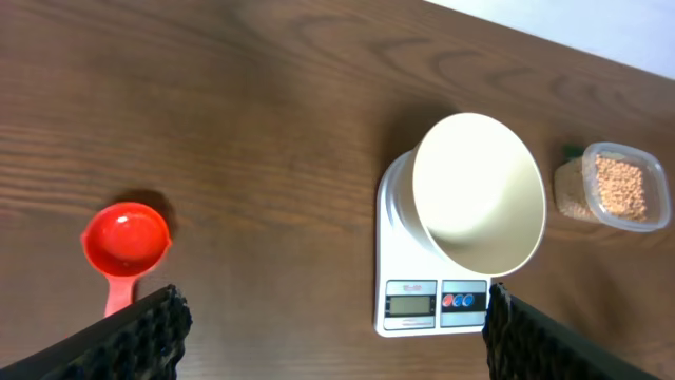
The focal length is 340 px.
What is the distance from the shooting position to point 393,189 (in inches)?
14.90

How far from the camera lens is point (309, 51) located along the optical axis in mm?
422

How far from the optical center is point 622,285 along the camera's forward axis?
1.784 ft

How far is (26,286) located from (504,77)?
2.087 ft

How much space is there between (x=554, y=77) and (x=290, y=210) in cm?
52.4

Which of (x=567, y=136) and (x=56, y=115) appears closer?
(x=56, y=115)

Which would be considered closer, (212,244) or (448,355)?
(212,244)

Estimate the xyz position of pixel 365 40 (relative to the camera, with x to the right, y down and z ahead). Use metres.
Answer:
(0.034, -0.199, 0.455)

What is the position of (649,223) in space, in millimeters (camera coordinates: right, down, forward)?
(433, 46, 474)

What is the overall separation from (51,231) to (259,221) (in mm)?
179

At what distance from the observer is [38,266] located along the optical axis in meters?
0.285

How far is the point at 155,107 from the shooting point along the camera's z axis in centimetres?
34.4

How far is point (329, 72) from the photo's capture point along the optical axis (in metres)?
0.426

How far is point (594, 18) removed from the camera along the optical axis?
1.815 feet

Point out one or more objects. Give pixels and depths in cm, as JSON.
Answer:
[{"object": "scoop", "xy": [128, 242], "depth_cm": 30.9}]

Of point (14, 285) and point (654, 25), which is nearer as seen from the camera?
point (14, 285)

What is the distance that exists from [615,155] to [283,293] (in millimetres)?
516

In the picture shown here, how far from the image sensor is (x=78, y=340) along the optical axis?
0.062m
